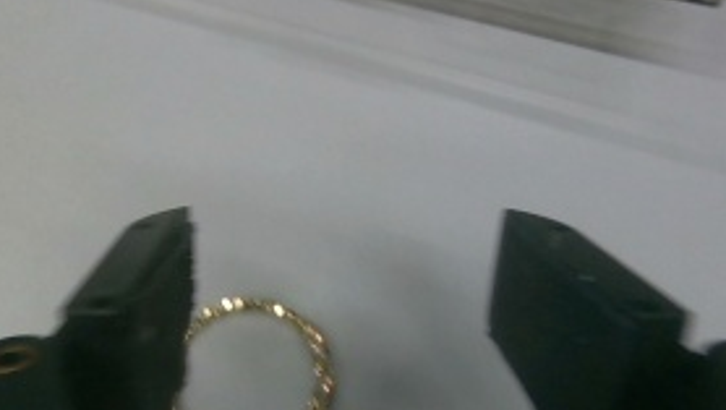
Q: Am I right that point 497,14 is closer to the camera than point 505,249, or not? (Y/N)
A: N
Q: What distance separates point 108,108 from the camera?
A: 19.1 cm
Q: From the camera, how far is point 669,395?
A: 7.2 cm
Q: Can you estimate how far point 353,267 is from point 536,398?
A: 8.0 cm
